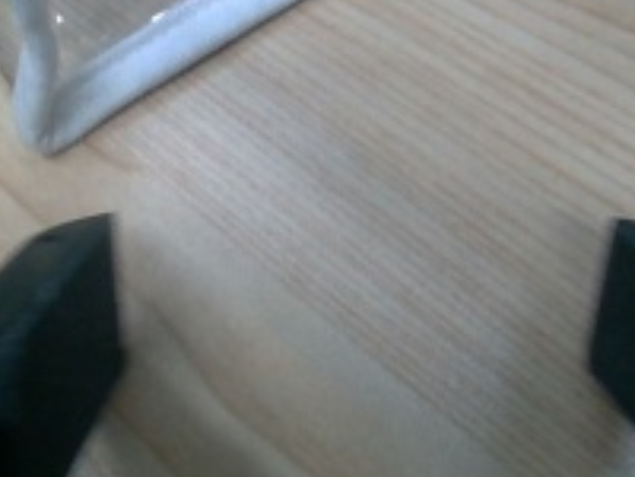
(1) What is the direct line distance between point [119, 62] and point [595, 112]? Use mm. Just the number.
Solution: 87
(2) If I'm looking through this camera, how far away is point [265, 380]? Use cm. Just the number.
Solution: 10.2
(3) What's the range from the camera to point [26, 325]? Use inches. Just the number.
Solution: 2.6
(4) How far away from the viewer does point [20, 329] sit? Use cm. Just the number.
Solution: 6.4
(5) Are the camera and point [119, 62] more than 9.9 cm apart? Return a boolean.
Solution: True
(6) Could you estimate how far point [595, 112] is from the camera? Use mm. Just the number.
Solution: 126
